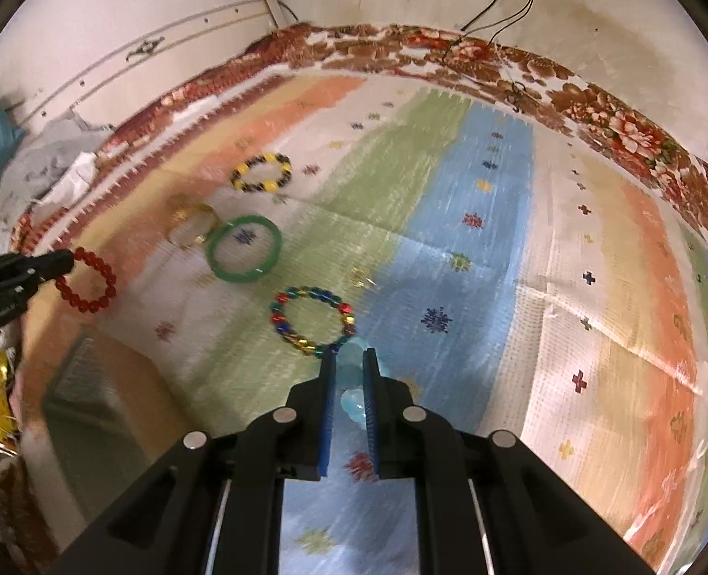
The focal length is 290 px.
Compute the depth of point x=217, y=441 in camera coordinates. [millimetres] 69 millimetres
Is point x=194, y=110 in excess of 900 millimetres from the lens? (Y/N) N
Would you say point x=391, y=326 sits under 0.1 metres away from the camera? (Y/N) N
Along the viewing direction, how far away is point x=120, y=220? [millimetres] 294 millimetres
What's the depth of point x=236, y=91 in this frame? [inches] 21 inches
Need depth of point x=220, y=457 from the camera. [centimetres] 7 centimetres
